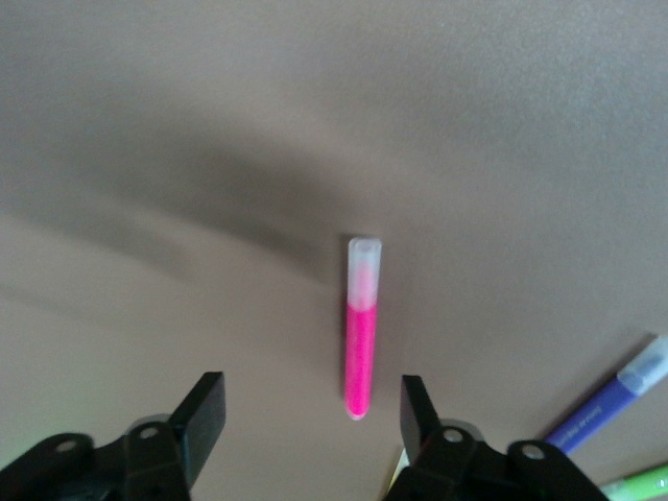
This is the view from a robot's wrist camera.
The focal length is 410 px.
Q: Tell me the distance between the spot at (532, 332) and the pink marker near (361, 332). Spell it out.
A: Ninety-six millimetres.
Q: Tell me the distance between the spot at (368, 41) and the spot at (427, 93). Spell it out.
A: Twenty-nine millimetres.
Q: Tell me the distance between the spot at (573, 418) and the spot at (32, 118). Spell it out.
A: Three hundred thirty-seven millimetres.
